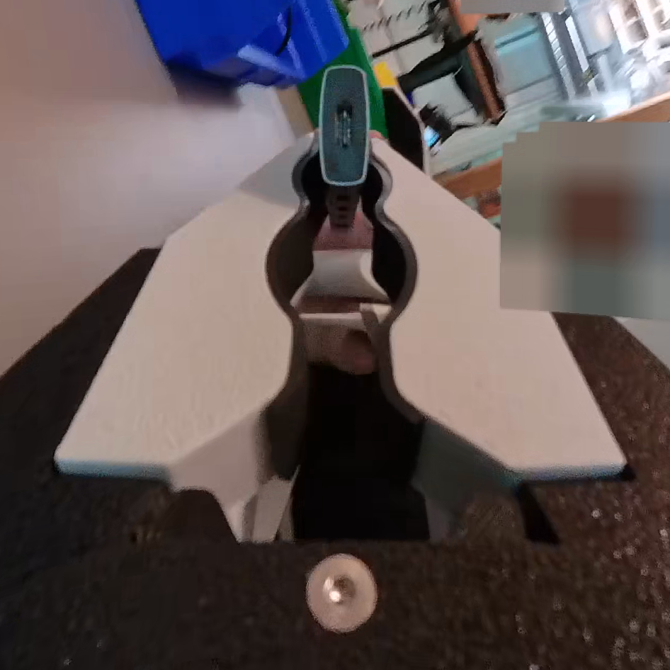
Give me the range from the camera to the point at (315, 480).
35.7 cm
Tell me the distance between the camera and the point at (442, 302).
8.7 cm
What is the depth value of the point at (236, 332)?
8.3 cm
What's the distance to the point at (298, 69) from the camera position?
49.5 cm
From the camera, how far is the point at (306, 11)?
48.8 cm
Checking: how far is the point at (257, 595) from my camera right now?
5.7 cm
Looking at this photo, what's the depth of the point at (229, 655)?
5.4 cm
